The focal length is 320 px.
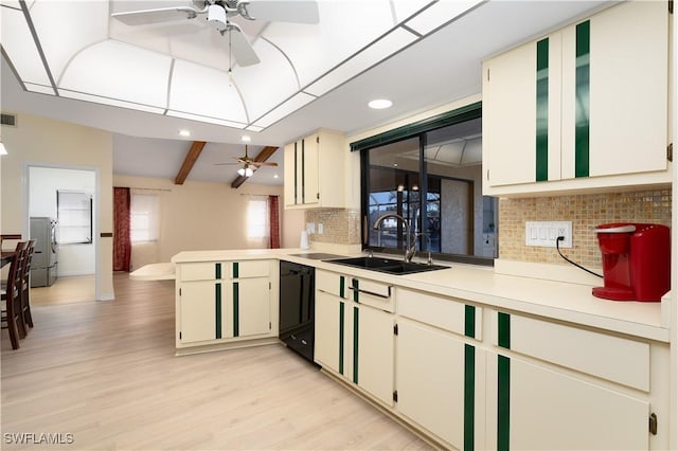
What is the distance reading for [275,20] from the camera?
5.47ft

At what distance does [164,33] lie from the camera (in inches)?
90.0

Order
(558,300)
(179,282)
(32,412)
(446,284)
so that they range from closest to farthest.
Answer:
(558,300) < (446,284) < (32,412) < (179,282)

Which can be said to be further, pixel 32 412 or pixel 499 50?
pixel 32 412

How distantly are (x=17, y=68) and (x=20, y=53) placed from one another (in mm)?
137

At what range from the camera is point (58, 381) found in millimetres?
2402

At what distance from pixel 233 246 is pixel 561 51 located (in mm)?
8611

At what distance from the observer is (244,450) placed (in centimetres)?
168

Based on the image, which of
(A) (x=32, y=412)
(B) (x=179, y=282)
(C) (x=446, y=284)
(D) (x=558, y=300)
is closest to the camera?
(D) (x=558, y=300)

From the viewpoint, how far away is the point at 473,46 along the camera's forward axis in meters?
1.64

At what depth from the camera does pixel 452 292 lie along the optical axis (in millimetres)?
1536

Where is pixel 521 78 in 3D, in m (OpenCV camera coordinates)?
(0.91, -0.73, 1.59)

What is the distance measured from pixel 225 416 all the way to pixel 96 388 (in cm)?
110

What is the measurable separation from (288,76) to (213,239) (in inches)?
276

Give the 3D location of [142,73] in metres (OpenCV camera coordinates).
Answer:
(-1.57, -1.21, 2.55)

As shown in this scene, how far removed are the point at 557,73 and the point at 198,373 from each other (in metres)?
3.04

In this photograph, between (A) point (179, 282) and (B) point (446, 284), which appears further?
(A) point (179, 282)

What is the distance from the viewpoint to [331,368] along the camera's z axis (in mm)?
2402

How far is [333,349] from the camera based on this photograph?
238cm

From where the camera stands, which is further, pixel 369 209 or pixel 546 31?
pixel 369 209

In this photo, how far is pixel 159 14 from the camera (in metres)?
1.58

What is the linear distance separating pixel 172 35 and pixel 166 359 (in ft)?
8.59

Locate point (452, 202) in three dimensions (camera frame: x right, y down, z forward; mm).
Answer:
(1485, -297, 4168)
